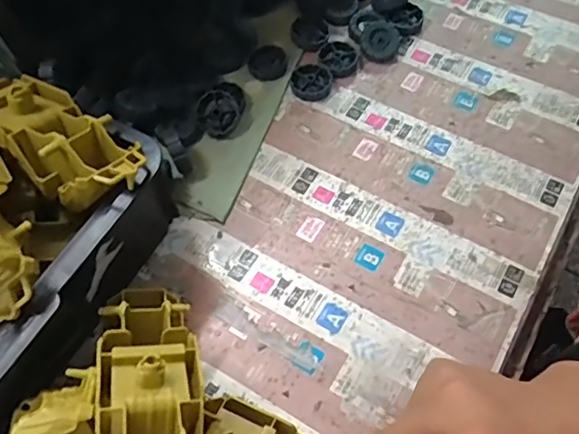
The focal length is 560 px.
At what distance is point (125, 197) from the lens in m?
0.380

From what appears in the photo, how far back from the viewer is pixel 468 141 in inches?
19.21

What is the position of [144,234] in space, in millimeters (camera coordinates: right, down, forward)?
(-111, 14, 436)

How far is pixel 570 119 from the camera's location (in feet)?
1.587

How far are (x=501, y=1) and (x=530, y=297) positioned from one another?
1.006 ft

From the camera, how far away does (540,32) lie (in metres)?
0.519

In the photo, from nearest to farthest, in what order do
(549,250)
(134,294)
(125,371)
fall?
(125,371) < (134,294) < (549,250)

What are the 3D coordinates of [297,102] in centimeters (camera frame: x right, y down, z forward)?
(0.8, -10.8, 52.6)

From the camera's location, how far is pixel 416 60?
536 mm

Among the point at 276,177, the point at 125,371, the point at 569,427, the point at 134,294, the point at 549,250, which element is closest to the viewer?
the point at 569,427

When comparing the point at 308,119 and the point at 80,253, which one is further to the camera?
the point at 308,119

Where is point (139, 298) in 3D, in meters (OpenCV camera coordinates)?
(-0.104, 0.057, 0.394)

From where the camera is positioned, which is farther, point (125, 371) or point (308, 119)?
point (308, 119)

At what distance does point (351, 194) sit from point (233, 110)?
0.133 metres

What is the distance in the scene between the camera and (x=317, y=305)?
0.431 m

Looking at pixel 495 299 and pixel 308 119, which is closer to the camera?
pixel 495 299

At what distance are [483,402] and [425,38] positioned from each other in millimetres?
406

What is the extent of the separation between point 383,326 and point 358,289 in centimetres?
3.5

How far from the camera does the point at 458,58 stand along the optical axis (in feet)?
1.717

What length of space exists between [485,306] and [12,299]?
32.1 cm

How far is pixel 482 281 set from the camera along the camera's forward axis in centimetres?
42.7

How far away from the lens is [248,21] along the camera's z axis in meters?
0.555

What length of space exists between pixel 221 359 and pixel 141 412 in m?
0.109
